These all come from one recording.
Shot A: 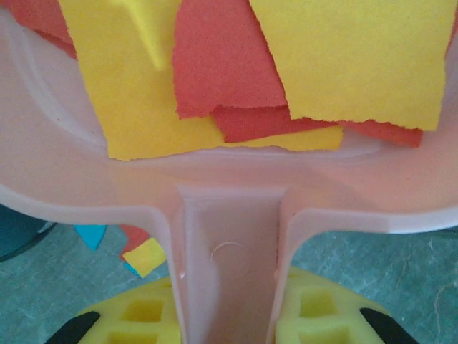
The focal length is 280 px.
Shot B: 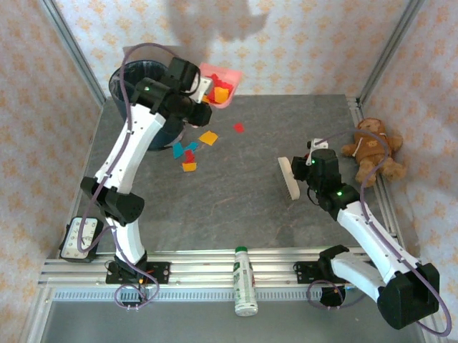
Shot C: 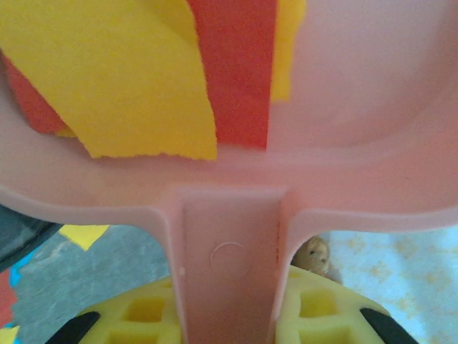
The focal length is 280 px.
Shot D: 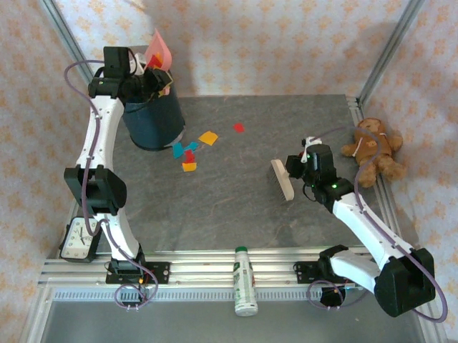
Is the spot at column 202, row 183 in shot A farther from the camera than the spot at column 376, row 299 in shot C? No
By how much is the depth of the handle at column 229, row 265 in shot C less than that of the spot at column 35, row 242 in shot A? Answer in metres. 0.300 m
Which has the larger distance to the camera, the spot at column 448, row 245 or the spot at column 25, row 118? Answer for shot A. The spot at column 448, row 245
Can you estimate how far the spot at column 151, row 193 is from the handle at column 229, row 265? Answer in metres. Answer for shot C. ~0.024 m
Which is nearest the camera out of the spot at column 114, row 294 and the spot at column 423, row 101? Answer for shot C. The spot at column 423, row 101
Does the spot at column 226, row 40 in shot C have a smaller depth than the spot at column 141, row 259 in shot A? Yes
